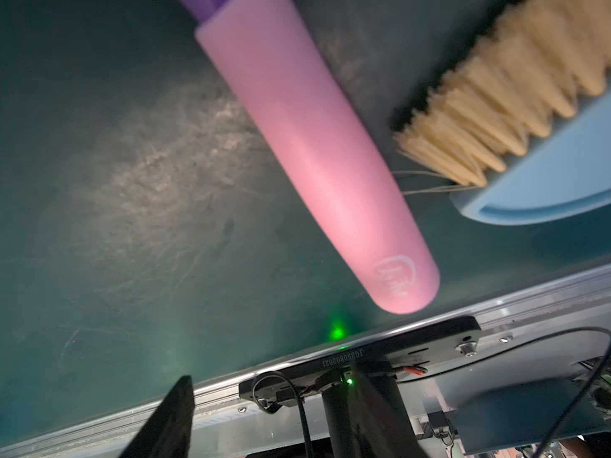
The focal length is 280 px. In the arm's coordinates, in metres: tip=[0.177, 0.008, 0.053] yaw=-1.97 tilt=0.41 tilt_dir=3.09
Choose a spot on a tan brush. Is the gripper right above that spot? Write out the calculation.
Tan brush: at (543, 58)
Spot straight below the gripper: (252, 269)
Gap right in the picture: about 0.072 m
Gap up in the picture: about 0.080 m
Picture right, in the arm's axes = (cos(yaw), sin(yaw)) = (cos(-1.97), sin(-1.97)) = (-0.389, -0.921)
Picture up, in the arm's axes = (-sin(yaw), cos(yaw)) = (0.921, -0.389)
Move = gap right * picture right + gap up * picture up = 0.072 * (-0.389, -0.921) + 0.080 * (0.921, -0.389) = (0.046, -0.097) m
Target = tip + move = (0.177, 0.008) + (0.046, -0.097) = (0.223, -0.089) m
Distance to move = sqrt(0.046^2 + (-0.097)^2) = 0.107 m
Lined up (within 0.02 m)? 0.107 >= 0.02, so no
